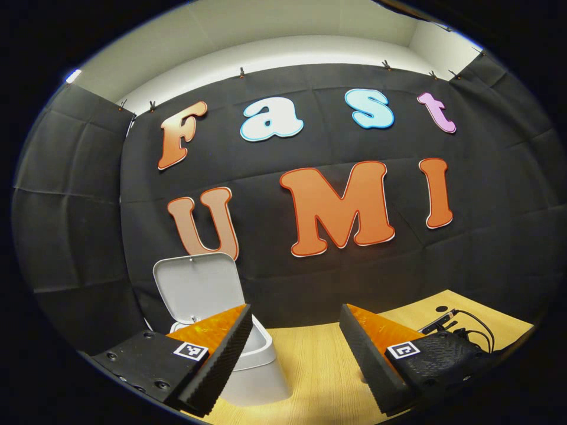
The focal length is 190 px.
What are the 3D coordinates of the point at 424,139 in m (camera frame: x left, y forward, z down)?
(-0.289, 0.281, -0.176)

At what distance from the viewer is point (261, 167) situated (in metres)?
0.310

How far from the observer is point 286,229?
30.3 cm

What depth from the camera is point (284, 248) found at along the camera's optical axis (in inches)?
11.92

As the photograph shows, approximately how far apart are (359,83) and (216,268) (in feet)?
1.541

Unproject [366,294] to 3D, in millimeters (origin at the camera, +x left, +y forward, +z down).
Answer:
(-149, 289, 170)

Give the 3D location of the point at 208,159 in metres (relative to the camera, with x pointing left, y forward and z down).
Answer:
(0.137, 0.315, -0.110)

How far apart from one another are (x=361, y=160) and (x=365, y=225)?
124mm

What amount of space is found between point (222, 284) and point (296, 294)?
0.531 ft

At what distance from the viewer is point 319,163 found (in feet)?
0.983

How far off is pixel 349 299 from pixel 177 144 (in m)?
0.477

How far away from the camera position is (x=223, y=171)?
31.4cm

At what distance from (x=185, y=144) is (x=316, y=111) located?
0.264 metres

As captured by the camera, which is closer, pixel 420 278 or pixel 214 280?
pixel 214 280

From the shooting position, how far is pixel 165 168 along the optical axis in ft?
1.053

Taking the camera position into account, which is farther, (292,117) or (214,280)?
(292,117)

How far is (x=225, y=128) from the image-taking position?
0.315 metres

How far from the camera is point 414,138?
28.3 cm

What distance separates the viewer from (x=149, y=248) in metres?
0.317

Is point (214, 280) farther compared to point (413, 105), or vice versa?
point (413, 105)

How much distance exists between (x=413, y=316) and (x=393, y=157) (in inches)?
13.46
